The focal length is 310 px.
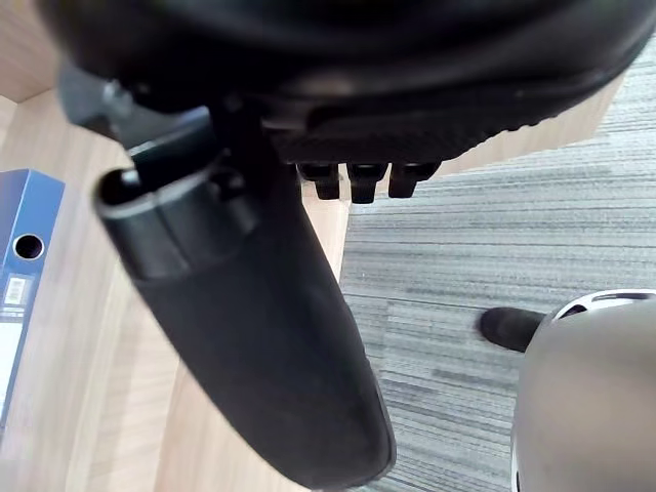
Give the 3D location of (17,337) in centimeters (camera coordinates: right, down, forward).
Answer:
(-32.3, 9.2, 31.1)

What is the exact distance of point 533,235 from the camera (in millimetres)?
545

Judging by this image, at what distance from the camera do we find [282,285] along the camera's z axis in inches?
2.11

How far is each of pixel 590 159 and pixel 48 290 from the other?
0.79 m

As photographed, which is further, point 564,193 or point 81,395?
point 564,193

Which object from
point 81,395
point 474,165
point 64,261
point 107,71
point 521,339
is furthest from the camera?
point 474,165

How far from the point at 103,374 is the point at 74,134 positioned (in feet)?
0.90

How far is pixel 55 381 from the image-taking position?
27.3 cm

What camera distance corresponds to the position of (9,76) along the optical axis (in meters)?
0.37

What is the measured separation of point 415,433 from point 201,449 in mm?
456

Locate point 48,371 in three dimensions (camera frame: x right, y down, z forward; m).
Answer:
(-0.262, 0.113, 0.281)

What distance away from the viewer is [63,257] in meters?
0.31

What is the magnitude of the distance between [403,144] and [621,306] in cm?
9.4

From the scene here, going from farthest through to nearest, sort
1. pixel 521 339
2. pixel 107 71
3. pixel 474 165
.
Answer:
pixel 474 165 → pixel 521 339 → pixel 107 71

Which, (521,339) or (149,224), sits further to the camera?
(521,339)

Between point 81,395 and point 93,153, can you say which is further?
point 93,153

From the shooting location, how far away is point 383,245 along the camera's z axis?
25.94 inches

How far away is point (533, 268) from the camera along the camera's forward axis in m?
0.54

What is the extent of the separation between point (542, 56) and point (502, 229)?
0.59 meters

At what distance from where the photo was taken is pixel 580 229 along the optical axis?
1.699 feet

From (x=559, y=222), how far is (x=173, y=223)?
63.8cm

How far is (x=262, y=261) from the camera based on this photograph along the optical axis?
0.05 m

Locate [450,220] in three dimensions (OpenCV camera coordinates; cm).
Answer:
(22.8, -5.4, 61.2)
